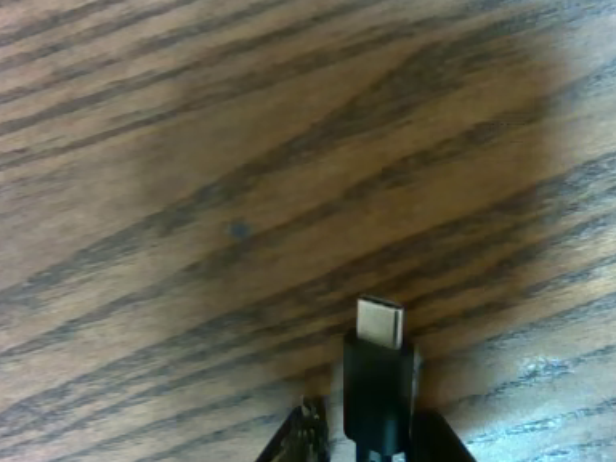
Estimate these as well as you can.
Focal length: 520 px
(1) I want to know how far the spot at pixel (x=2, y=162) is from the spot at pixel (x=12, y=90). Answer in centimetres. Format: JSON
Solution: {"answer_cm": 1.3}
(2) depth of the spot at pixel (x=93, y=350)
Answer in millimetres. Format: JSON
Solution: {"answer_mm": 103}
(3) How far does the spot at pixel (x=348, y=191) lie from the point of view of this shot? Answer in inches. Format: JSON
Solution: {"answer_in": 3.3}
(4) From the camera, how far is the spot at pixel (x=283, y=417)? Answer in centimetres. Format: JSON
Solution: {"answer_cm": 9.9}
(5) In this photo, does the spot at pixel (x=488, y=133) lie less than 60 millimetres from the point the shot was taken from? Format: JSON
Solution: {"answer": false}
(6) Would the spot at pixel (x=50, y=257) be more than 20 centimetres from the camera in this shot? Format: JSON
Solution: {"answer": false}
